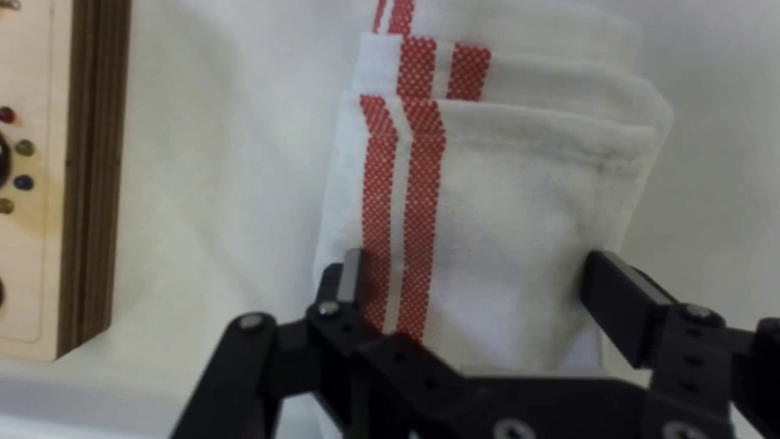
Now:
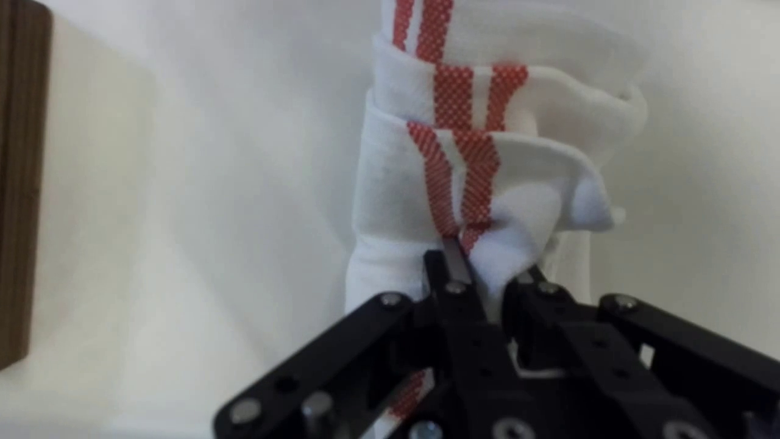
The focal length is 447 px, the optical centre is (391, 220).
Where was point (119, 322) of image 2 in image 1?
[199, 296]
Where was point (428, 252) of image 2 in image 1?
moved
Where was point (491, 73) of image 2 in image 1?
moved
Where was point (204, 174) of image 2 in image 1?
[287, 147]
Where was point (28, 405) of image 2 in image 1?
[110, 374]
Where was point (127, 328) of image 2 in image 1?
[206, 302]
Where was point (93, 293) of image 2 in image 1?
[173, 266]
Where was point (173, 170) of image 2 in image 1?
[256, 143]
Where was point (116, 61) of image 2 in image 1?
[199, 28]
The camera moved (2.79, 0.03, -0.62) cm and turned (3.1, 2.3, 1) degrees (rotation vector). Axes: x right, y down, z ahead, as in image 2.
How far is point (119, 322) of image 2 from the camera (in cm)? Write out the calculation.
Match in image 1: (199, 296)
Lens distortion: small
With the camera's turn undone = (199, 296) rotated by (-3.1, -2.3, -1) degrees = (177, 326)
Shift in x = 177 - 119 = 58 px
Pixels from centre = 177 - 391 = -214 px
Depth = (focal length × move right - pixels from centre × move ahead) / shift = (447 × 2.79 - (-214) × (-0.62)) / 58 = (1247.13 - 132.68) / 58 = 1114.45 / 58 = 19.2 cm
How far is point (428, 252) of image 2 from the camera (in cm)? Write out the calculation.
Match in image 1: it moved, so can't triangulate
Estimated depth ≈ 15.8 cm
